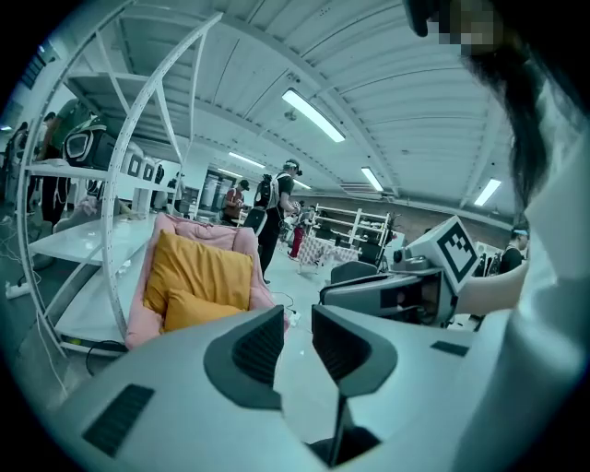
<question>please estimate depth for pixel x=211, y=137</question>
<answer>3.45m</answer>
<question>please estimate depth for pixel x=223, y=135</question>
<answer>3.27m</answer>
<question>please estimate depth for pixel x=410, y=204</question>
<answer>3.46m</answer>
<question>please estimate depth for pixel x=408, y=153</question>
<answer>2.02m</answer>
<question>please estimate depth for pixel x=260, y=117</question>
<answer>2.33m</answer>
<question>please estimate depth for pixel x=397, y=180</question>
<answer>3.16m</answer>
<question>Compute the depth of pixel x=350, y=166 in camera coordinates.</question>
<answer>3.47m</answer>
